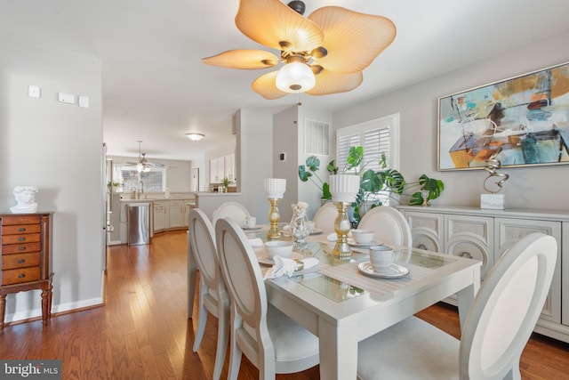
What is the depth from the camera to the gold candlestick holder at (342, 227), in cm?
152.4
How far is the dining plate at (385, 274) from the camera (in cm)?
114.8
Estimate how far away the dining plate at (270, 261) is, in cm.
137.5
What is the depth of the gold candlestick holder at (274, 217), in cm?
215.4
